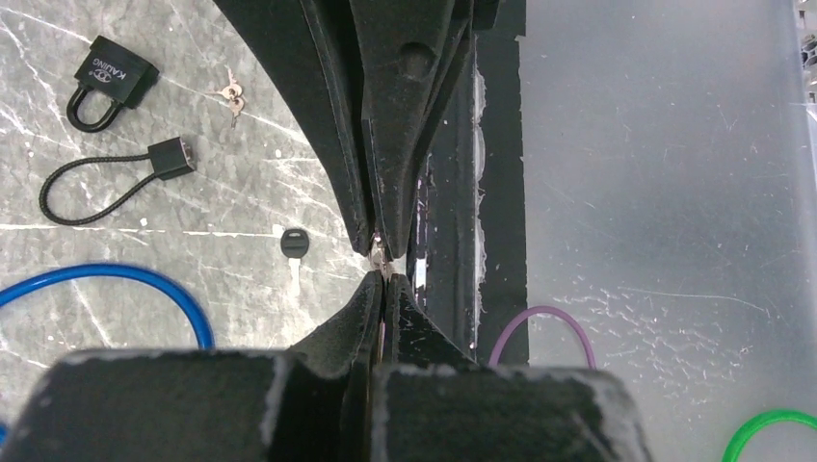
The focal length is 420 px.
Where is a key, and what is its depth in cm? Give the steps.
Position in the image: (293, 240)
Opposite edges: (294, 229), (294, 295)
Size in pixels = 295 − 229 = 66 px
Real size ≈ 6.4 cm
Depth = focal length × real size / size in pixels = 420 × 6.4 / 66 = 40.7 cm
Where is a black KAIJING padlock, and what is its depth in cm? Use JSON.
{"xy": [115, 72], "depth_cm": 38.6}
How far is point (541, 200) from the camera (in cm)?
45.3
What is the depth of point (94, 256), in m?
0.385
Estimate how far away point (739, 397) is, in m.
0.454
